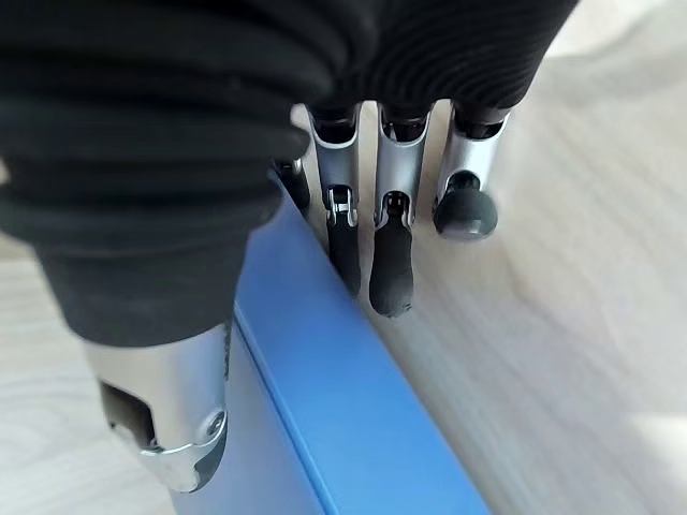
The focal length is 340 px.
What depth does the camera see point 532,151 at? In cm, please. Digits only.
14.0
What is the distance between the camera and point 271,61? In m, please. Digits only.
0.049
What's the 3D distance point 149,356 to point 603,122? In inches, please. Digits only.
6.5
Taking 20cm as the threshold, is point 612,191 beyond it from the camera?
no
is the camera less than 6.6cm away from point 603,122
no
